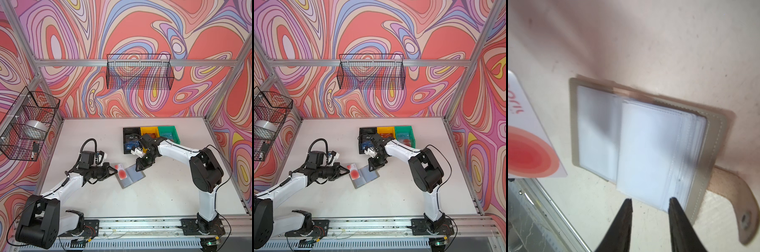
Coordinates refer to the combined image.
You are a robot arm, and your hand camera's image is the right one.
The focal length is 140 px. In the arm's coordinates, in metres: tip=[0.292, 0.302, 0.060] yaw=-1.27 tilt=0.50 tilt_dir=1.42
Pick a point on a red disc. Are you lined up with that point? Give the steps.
Red disc: pixel (512, 135)
Where the gripper would land: (667, 177)
Gap right in the picture ≈ -0.090 m
Gap up in the picture ≈ 0.043 m
Picture right, in the arm's axes = (cos(yaw), sin(yaw)) = (cos(-1.27), sin(-1.27)) = (0.296, -0.955)
Picture up, in the arm's axes = (-sin(yaw), cos(yaw)) = (0.955, 0.296)
Move = gap right * picture right + gap up * picture up = -0.090 * (0.296, -0.955) + 0.043 * (0.955, 0.296) = (0.014, 0.099) m
New position = tip + move = (0.292, 0.302) + (0.014, 0.099) = (0.306, 0.401) m
Length of the move = sqrt(0.014^2 + 0.099^2) = 0.100 m
Lined up (within 0.02 m)? 0.100 >= 0.02, so no
